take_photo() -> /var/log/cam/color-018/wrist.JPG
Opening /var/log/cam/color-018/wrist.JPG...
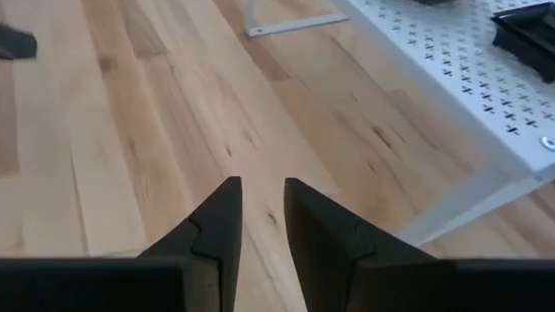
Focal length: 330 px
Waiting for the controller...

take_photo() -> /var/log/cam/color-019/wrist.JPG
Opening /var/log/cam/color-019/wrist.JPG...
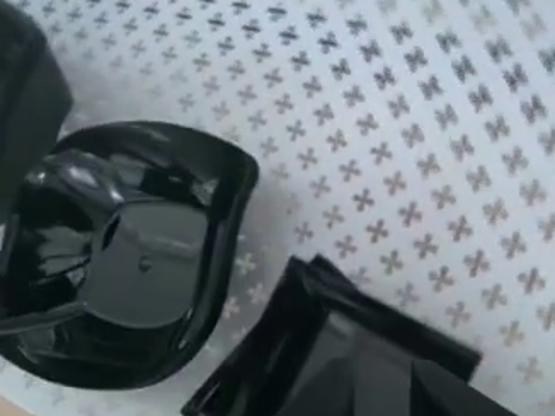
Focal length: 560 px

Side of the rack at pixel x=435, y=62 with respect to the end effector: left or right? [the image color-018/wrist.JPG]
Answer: For the rack at pixel x=435, y=62, it's right.
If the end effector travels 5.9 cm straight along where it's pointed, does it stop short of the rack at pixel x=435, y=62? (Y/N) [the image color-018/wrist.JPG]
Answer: Y.
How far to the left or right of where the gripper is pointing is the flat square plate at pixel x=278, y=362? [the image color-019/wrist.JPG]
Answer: Best guess: 2.4 cm left.
